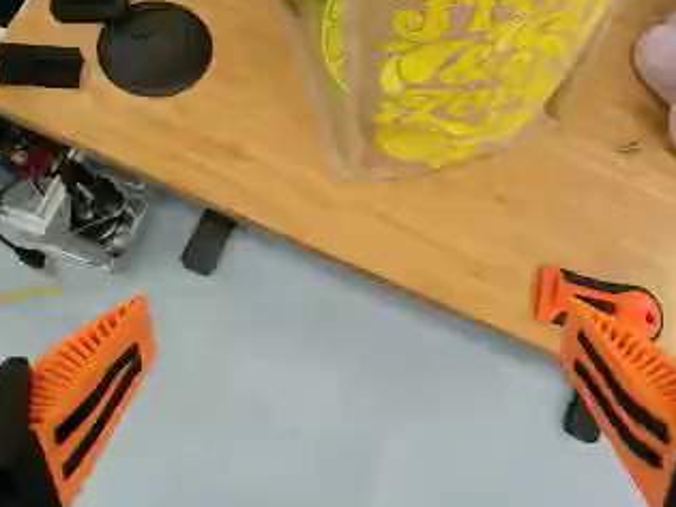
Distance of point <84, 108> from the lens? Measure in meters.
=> ~0.415 meters
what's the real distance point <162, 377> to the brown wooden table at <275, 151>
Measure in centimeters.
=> ~74.8 centimeters
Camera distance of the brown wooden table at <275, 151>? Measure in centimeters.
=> ~42.8 centimeters
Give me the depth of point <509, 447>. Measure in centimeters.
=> ~109.1 centimeters
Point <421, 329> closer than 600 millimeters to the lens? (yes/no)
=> No
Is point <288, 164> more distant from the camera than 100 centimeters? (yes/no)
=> No
